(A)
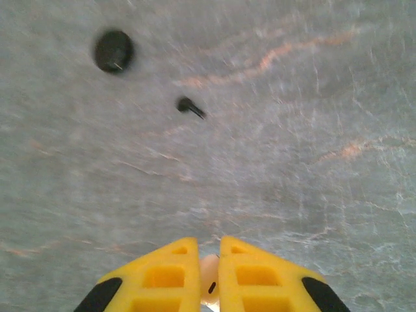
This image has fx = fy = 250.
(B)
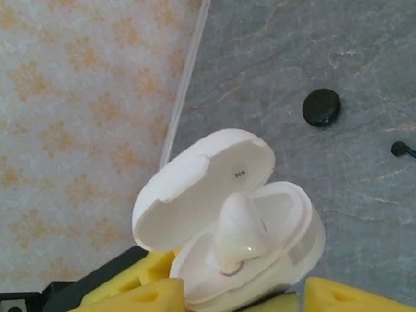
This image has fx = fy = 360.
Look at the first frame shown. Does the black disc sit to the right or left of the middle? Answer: left
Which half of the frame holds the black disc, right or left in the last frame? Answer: right
